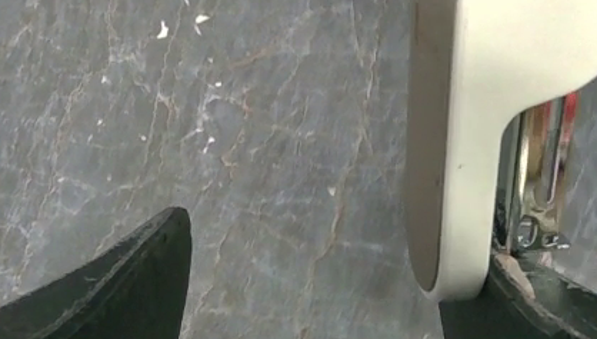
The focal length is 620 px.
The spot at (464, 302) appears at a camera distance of 0.117 m.
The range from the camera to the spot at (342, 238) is 0.303 m.
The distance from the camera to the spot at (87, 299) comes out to 0.091 m.
